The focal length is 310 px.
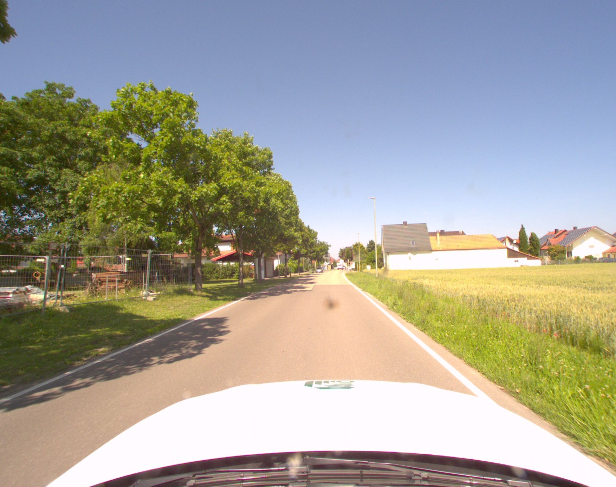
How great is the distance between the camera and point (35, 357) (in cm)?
576

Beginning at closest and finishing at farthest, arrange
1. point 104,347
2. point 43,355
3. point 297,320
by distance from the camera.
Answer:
point 43,355
point 104,347
point 297,320

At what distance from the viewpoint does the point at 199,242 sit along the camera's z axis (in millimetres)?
16311

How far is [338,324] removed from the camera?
7739mm

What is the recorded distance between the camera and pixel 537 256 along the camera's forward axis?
67827mm

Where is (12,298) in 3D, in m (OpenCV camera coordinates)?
(-9.57, 1.80, 10.50)

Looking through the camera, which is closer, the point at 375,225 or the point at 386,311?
the point at 386,311

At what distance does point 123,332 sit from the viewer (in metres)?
7.95

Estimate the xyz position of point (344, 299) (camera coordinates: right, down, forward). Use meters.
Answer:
(1.63, 2.43, 13.14)

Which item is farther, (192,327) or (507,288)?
(507,288)

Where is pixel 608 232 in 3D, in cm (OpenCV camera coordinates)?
(7057, -250, 6826)

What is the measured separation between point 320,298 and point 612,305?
10260mm

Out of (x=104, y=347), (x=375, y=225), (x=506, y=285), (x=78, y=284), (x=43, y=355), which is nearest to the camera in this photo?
(x=43, y=355)

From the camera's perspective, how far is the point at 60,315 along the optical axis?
28.3 ft

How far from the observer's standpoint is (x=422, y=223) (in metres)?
64.6

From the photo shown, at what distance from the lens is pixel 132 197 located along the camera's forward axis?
40.0 ft

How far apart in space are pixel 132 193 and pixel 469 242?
6241 centimetres

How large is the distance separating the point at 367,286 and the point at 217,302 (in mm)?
9067

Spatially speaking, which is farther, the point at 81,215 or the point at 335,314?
the point at 81,215

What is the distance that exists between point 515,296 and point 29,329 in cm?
1193

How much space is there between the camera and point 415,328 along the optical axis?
701cm

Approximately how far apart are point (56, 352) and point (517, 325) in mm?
9329

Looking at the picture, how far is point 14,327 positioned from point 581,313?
39.4ft
